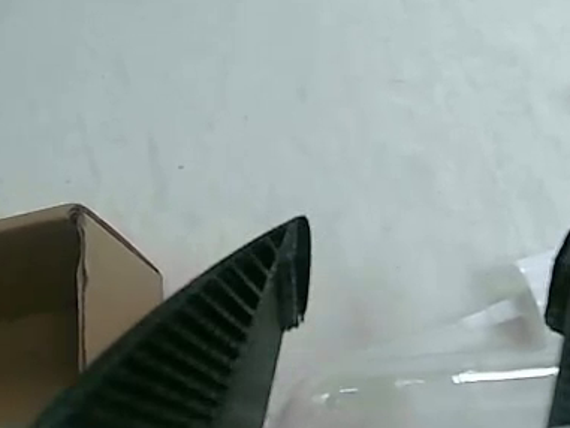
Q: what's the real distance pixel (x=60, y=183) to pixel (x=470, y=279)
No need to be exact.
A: approx 6 inches
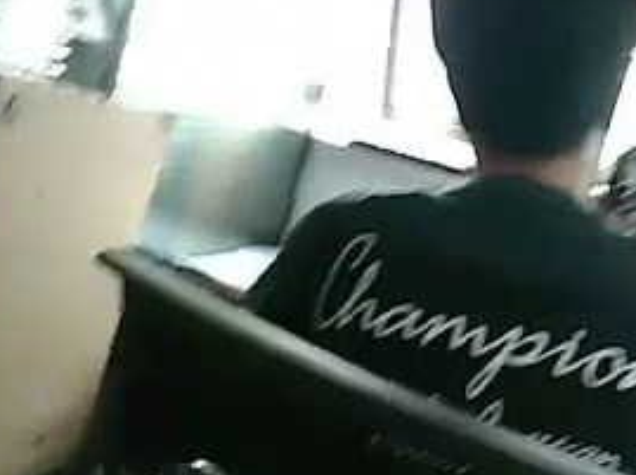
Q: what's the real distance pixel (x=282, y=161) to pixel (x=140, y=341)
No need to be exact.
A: approx 56 inches
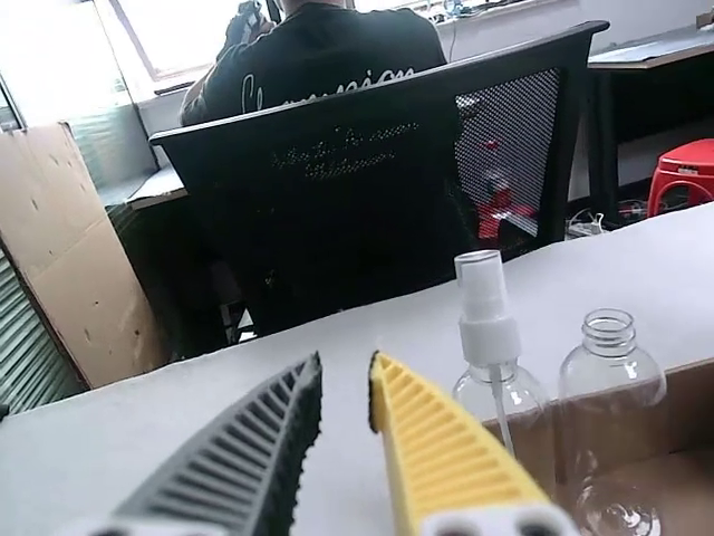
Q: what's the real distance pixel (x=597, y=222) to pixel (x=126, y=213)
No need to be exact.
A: approx 65 inches
